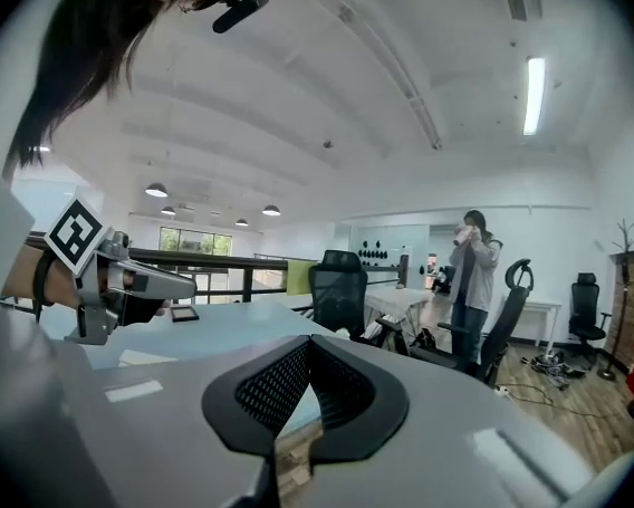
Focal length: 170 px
Pick the nearer of point (x=363, y=189) and point (x=397, y=296).

point (x=397, y=296)

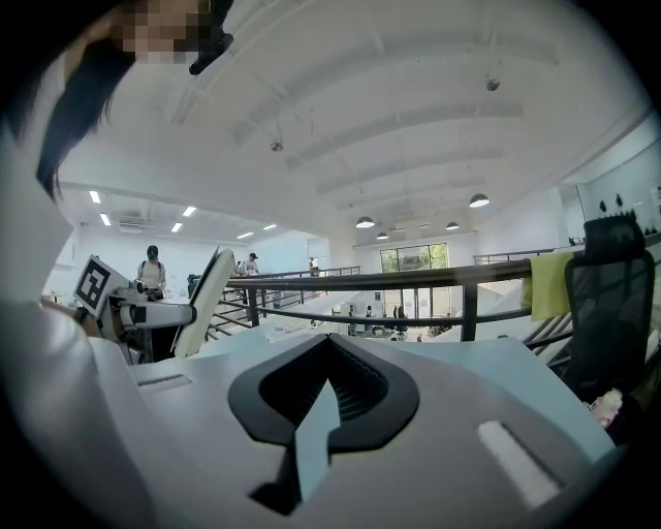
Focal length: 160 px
Pick the nearer of point (x=305, y=184) and point (x=437, y=135).

point (x=437, y=135)

